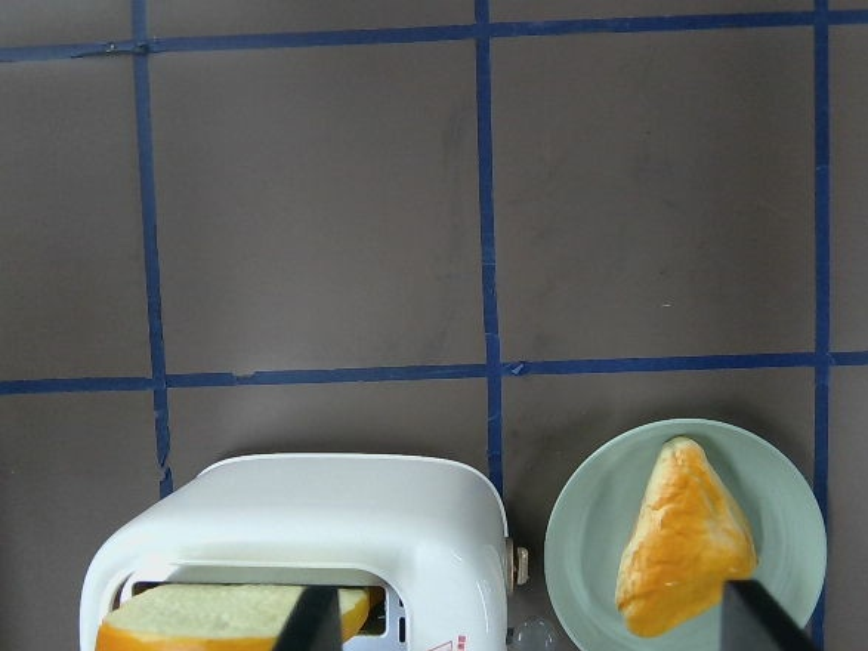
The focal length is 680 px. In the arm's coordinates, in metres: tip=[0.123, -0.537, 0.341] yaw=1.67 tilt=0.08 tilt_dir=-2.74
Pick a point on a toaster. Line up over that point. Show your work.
Toaster: at (411, 528)
Where the gripper would land: (505, 424)
Gap right in the picture ≈ -0.052 m
Gap up in the picture ≈ -0.035 m
Picture right, in the arm's axes = (cos(yaw), sin(yaw)) = (cos(1.67), sin(1.67)) = (-0.099, 0.995)
Picture up, in the arm's axes = (-sin(yaw), cos(yaw)) = (-0.995, -0.099)
Move = gap right * picture right + gap up * picture up = -0.052 * (-0.099, 0.995) + (-0.035) * (-0.995, -0.099) = (0.040, -0.048) m
New position = tip + move = (0.123, -0.537) + (0.040, -0.048) = (0.163, -0.585) m
Distance to move = sqrt(0.040^2 + (-0.048)^2) = 0.062 m
Lined up to begin with (within 0.02 m)? 0.062 >= 0.02, so no
